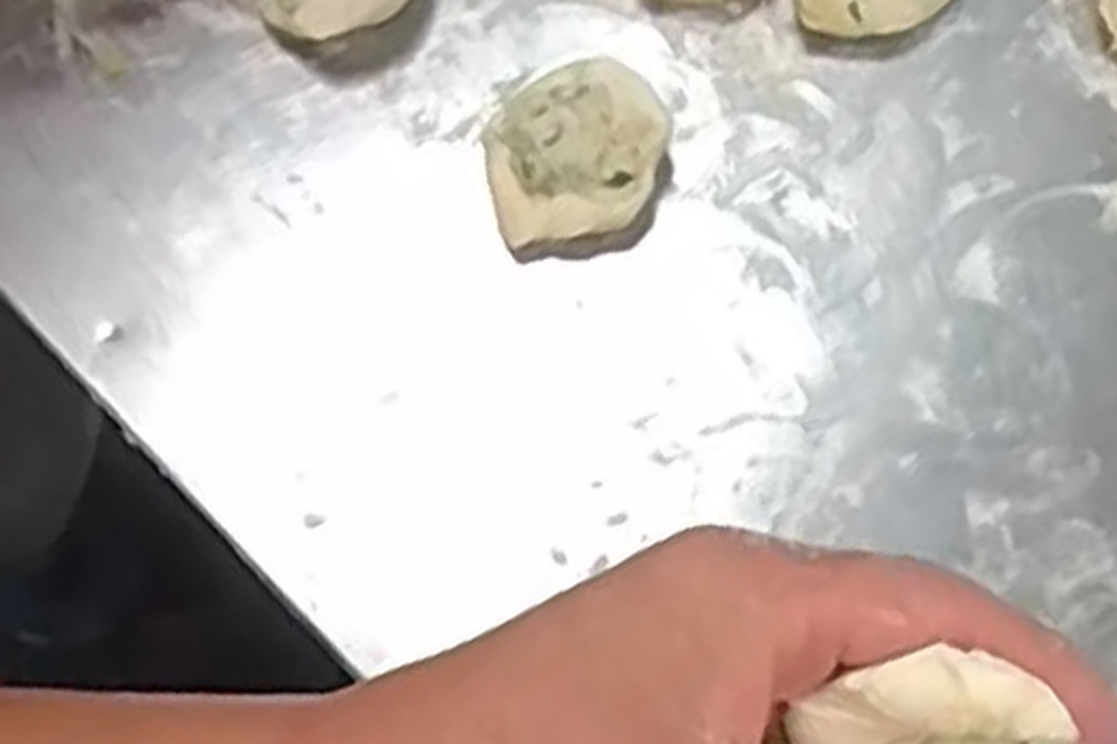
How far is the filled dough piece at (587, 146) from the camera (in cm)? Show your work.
Opposite edges: (576, 59), (576, 247)
Real size ≈ 5.8 cm
Size in pixels = 247 - 59 = 188 px
Focal length ≈ 1500 px
Distance = focal length · real size / size in pixels = 1500 · 5.8 / 188 = 46.3 cm
